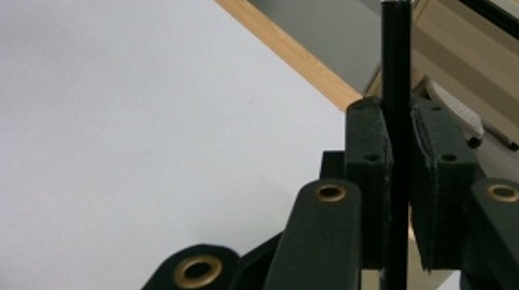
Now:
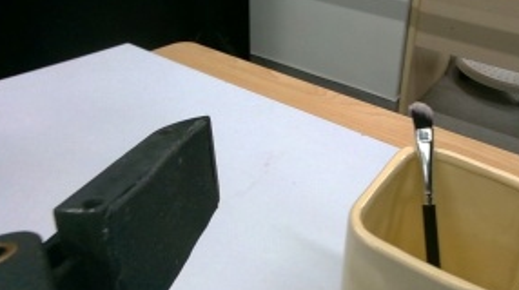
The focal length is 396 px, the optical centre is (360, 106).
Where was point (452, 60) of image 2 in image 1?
[424, 80]
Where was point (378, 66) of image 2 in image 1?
[357, 59]
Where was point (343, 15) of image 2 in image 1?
[344, 0]
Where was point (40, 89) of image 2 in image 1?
out of view
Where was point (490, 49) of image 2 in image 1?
[462, 85]
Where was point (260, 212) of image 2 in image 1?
[235, 140]
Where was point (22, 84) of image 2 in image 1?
out of view
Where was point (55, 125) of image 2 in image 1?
out of view
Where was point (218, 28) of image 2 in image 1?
out of view
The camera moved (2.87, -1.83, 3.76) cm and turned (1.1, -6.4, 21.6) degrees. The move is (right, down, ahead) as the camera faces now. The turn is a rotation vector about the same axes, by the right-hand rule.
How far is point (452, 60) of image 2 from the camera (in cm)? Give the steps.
Same point in image 1: (424, 80)
Lens distortion: small
Without the rotation = (424, 80) rotated by (-1.1, 6.4, -21.6) degrees = (456, 56)
Shift in x = 456 - 452 = 4 px, too small to triangulate
Depth: about 205.6 cm
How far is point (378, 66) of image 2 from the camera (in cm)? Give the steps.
Same point in image 1: (357, 59)
Lens distortion: small
Without the rotation = (357, 59) rotated by (-1.1, 6.4, -21.6) degrees = (385, 63)
Shift in x = 385 - 378 = 7 px, too small to triangulate
Depth: about 158.5 cm
